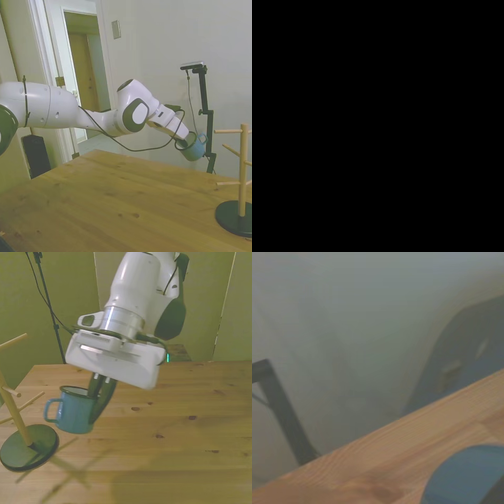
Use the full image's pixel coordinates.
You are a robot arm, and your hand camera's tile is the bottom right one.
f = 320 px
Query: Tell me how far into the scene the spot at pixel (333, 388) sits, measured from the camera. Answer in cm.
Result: The depth is 83.2 centimetres.
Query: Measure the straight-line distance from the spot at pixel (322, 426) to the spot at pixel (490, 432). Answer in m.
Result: Estimated: 0.571 metres.
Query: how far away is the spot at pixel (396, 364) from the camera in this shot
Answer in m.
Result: 0.916 metres or so.
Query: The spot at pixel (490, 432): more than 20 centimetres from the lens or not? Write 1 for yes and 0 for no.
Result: 1
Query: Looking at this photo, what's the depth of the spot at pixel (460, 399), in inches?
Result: Looks like 18.9 inches.
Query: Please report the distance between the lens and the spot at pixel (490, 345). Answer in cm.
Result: 116.3 centimetres.
